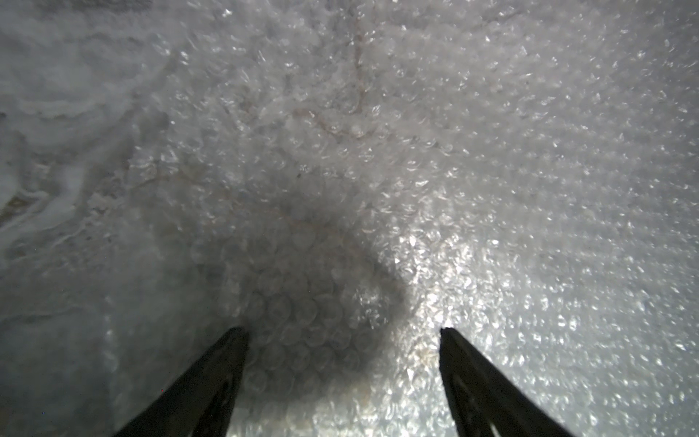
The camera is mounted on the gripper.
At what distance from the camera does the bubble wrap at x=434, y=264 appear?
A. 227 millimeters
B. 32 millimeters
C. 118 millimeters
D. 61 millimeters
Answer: C
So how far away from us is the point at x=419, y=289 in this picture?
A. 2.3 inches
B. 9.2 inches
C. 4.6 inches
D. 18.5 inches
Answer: C
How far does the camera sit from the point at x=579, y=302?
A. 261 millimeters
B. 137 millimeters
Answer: B
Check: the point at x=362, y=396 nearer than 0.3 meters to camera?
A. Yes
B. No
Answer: A
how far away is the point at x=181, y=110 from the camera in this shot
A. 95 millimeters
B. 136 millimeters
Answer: A
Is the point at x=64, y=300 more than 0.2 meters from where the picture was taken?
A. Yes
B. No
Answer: B
